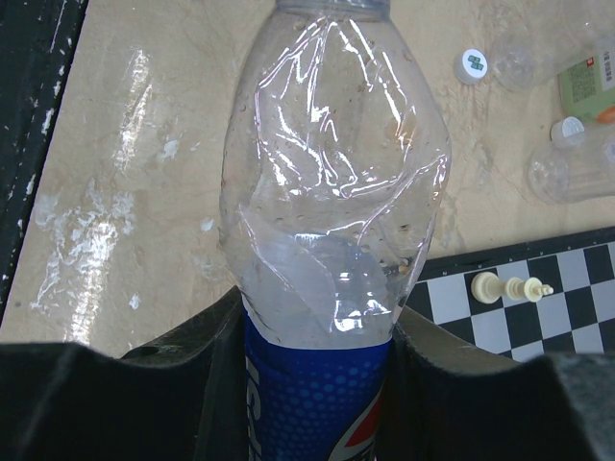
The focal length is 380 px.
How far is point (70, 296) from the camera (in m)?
0.24
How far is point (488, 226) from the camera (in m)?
0.35
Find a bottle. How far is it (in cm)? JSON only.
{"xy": [319, 226], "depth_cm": 7.4}
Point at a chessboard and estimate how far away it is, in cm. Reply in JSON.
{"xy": [571, 321], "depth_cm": 34.3}
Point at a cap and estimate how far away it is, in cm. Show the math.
Pixel: (471, 62)
Endpoints: (460, 55), (483, 78)
Size in the image = √((483 − 460)² + (78 − 55)²) = 33 px
True size ≈ 3.1 cm
Depth = focal length × true size / size in the image = 380 × 3.1 / 33 = 35.7 cm
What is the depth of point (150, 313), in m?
0.25
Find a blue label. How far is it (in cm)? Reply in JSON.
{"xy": [308, 396], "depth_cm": 8.4}
